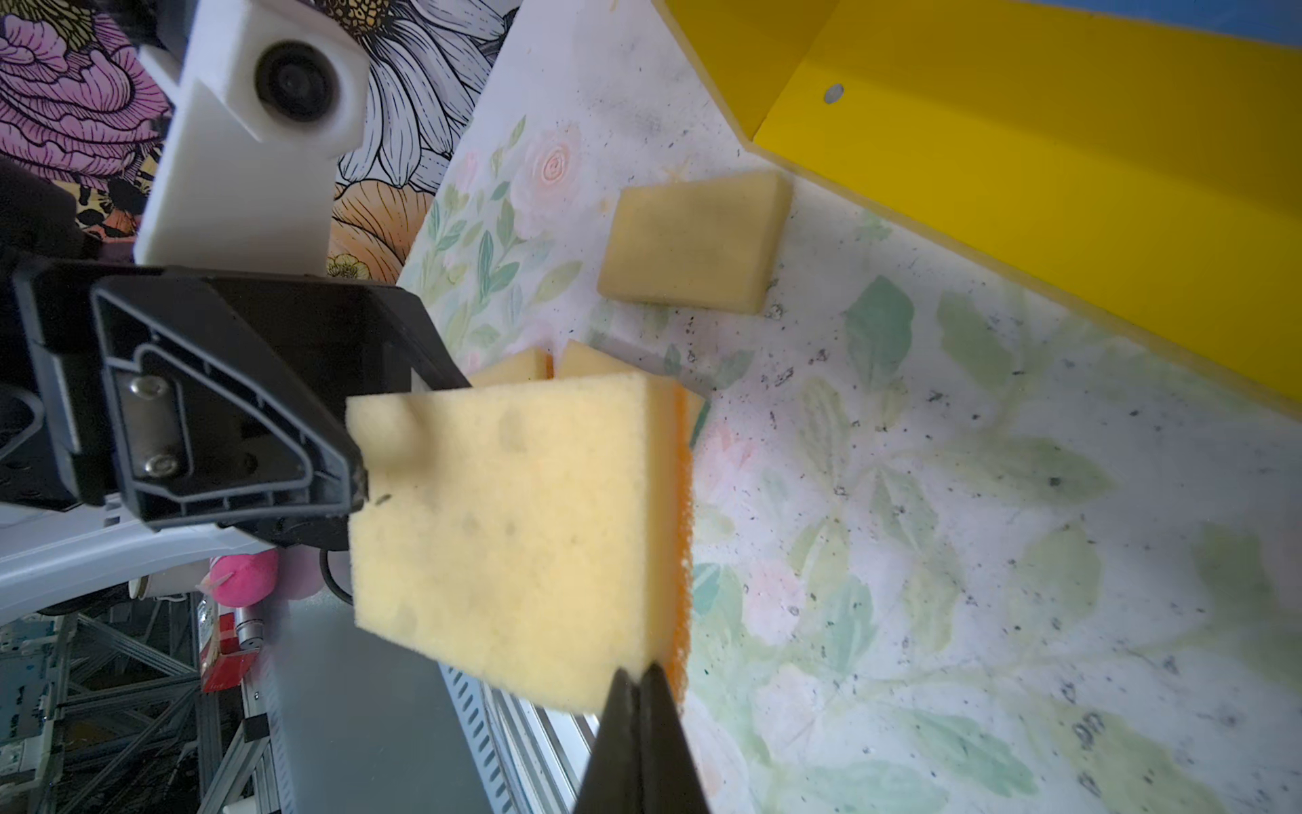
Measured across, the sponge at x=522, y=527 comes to 2.6 in.
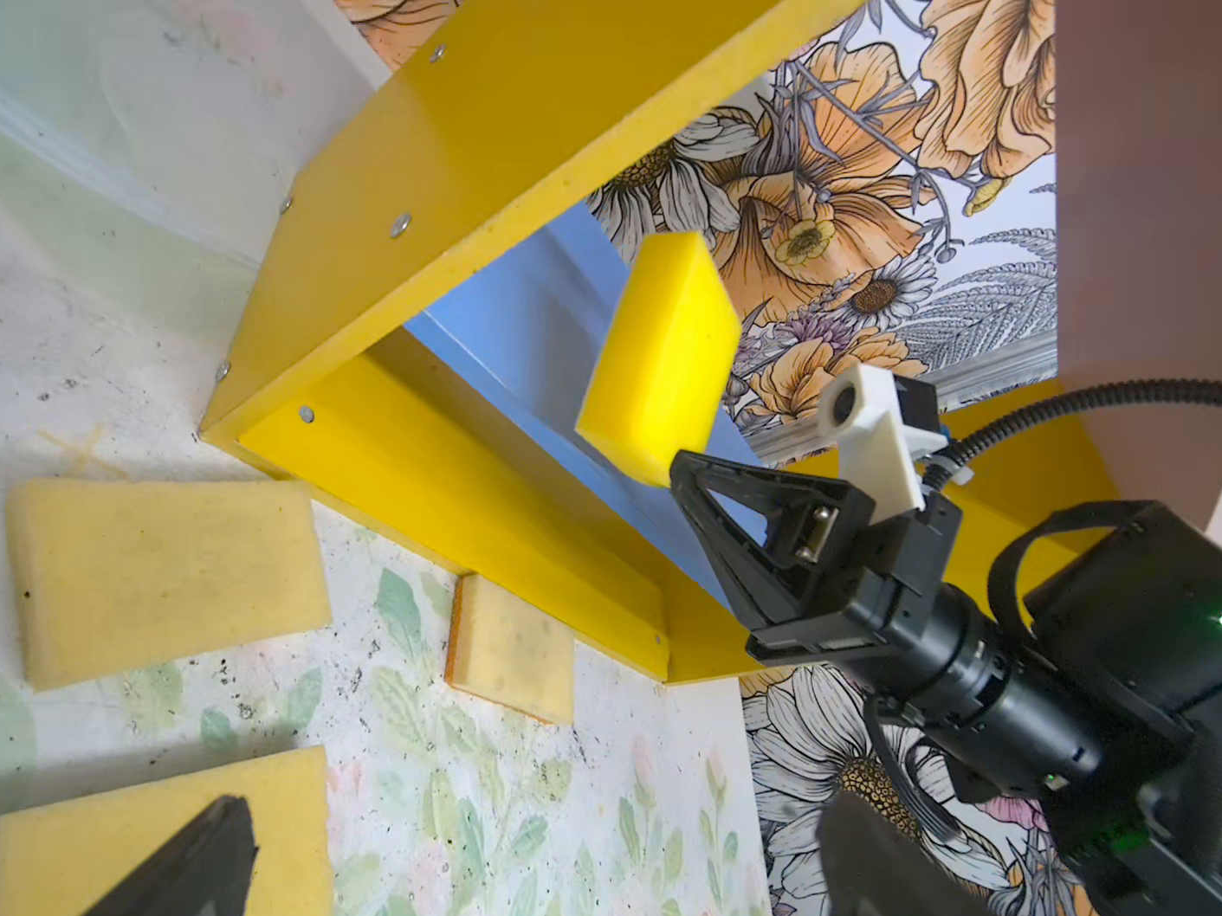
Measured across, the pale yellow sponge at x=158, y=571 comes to 2.6 in.
